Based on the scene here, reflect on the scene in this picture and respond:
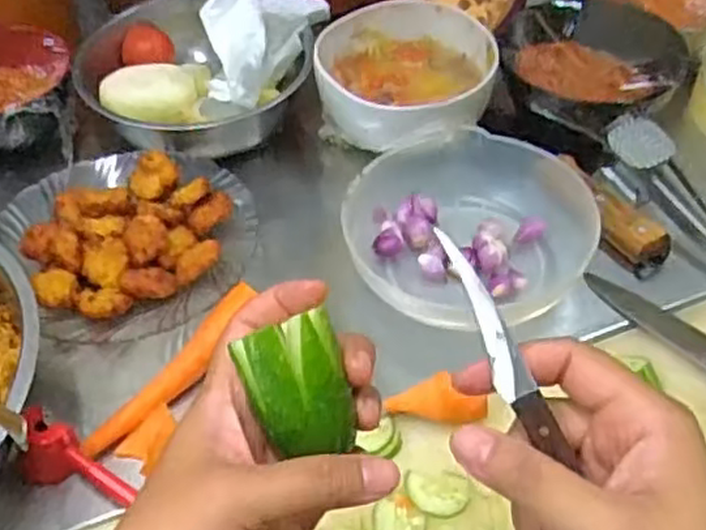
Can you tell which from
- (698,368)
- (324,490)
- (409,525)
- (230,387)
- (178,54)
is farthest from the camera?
(178,54)

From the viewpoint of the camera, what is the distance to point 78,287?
1.802 feet

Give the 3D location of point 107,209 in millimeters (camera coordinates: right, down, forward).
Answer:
(-184, -42, 593)

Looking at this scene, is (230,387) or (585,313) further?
(585,313)

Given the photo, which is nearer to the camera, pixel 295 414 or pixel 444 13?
pixel 295 414

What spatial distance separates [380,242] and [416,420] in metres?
0.145

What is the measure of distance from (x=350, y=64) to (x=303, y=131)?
70 millimetres

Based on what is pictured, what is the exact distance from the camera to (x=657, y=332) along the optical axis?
1.781 feet

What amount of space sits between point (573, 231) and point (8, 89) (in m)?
0.477

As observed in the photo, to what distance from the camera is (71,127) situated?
0.675m

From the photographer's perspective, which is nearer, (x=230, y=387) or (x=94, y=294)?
(x=230, y=387)

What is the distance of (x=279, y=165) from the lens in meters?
0.697

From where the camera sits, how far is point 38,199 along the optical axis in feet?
1.991

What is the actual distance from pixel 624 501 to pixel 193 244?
40.2 cm

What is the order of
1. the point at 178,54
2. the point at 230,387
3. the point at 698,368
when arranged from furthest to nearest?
the point at 178,54 → the point at 698,368 → the point at 230,387

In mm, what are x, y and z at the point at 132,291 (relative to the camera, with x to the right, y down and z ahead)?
(-153, 19, 550)

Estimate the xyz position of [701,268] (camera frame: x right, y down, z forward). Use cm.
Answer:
(25.1, 0.2, 57.3)

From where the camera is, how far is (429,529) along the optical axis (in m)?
0.458

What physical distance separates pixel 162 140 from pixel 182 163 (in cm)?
2.6

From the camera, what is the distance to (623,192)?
0.622 metres

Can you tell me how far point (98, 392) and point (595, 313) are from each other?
0.348 metres

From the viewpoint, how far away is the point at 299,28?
2.215 feet

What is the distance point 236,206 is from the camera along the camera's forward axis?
1.964ft
